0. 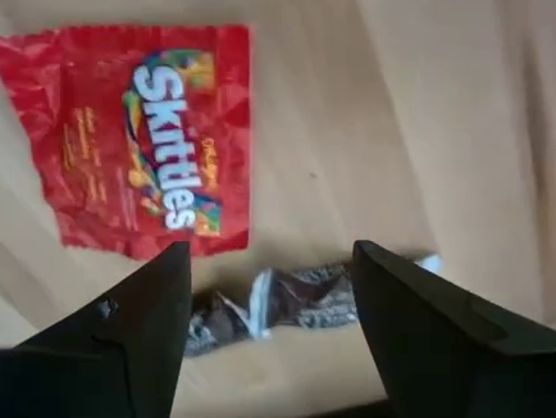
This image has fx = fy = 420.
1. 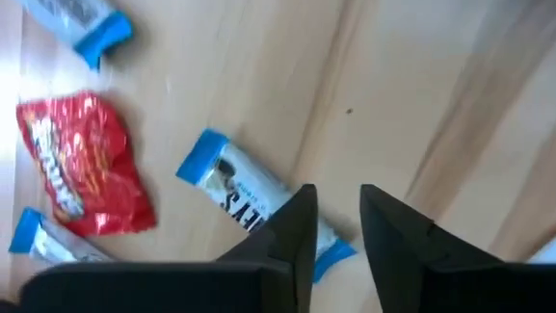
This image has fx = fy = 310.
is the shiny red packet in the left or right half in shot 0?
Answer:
Left
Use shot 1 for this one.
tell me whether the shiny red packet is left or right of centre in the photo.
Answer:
Left
